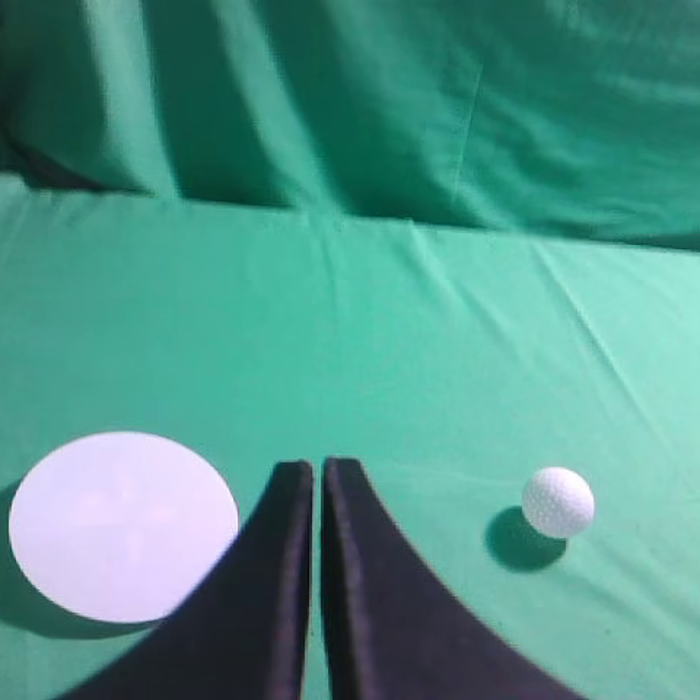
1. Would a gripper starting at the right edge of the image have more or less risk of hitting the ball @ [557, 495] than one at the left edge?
More.
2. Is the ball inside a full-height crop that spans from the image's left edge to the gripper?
No.
